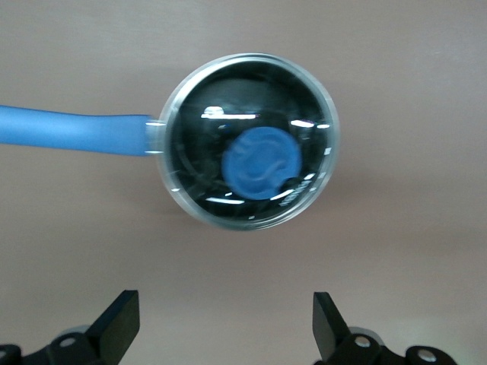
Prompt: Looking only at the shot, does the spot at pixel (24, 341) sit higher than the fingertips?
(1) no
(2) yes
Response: 1

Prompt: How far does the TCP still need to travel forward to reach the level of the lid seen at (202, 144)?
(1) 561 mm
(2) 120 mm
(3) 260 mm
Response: 2

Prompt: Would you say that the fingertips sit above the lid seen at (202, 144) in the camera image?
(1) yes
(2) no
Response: 2

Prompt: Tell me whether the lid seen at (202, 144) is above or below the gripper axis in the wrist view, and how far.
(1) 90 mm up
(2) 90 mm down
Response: 1

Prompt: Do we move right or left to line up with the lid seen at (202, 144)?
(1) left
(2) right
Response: 1

